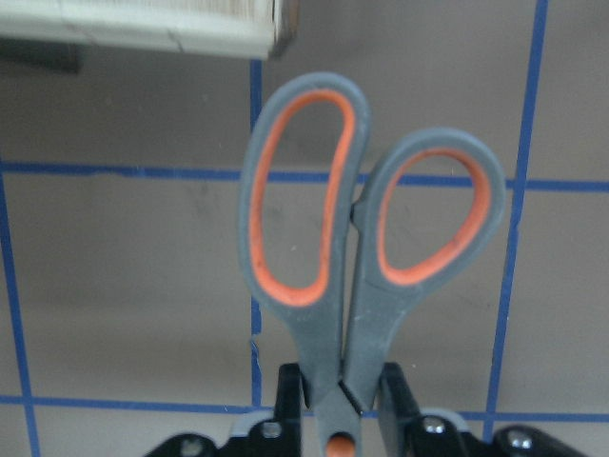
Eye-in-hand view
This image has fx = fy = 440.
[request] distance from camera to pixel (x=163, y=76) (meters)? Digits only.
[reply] 0.381
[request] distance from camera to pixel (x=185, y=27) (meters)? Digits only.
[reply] 0.233
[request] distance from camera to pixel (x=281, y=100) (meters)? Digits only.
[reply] 0.131
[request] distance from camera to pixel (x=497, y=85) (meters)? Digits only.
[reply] 0.378
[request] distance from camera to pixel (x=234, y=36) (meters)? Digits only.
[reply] 0.239
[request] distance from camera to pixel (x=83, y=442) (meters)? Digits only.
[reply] 0.464
